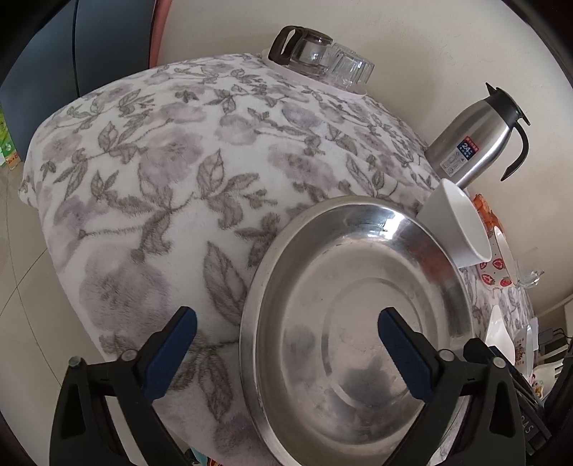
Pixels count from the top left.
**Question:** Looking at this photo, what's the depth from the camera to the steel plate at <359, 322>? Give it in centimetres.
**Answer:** 15.7

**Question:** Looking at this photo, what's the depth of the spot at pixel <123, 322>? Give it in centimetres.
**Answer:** 10.3

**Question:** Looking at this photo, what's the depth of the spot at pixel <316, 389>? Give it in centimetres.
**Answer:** 12.4

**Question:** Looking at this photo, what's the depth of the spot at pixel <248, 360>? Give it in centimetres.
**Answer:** 9.3

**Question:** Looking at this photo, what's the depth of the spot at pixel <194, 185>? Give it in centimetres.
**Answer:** 16.3

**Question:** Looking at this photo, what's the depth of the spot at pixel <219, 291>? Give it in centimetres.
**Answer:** 13.5

